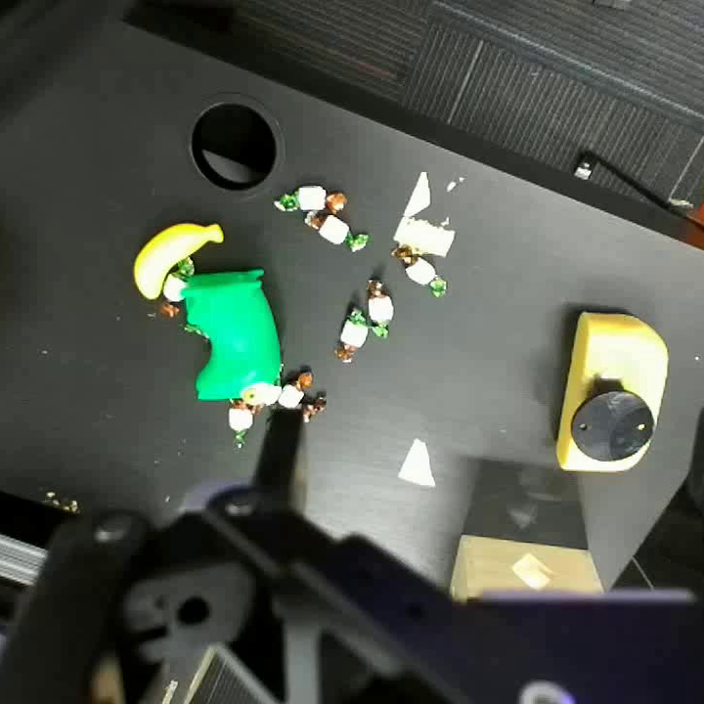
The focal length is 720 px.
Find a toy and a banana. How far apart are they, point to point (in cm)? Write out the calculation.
Toy: pixel (235, 338), depth ≈ 63.5 cm
Banana: pixel (172, 255), depth ≈ 63.7 cm
Gap in the image plane ≈ 9.3 cm
Depth gap = 63.7 − 63.5 = 0.2 cm
Total distance = √(gap in the image plane² + depth gap²) = √(9.3² + 0.2²) = 9.3 cm
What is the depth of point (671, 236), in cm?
64.0
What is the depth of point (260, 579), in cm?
10.1
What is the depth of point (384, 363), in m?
0.699
